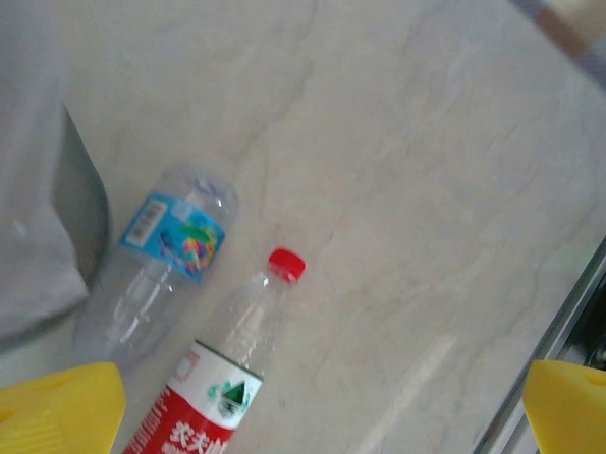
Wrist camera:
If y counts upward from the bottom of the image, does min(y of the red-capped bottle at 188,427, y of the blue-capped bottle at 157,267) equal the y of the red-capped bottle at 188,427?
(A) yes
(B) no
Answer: (A) yes
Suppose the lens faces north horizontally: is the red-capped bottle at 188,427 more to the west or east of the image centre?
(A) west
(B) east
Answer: (A) west
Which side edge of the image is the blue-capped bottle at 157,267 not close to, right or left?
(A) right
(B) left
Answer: (A) right
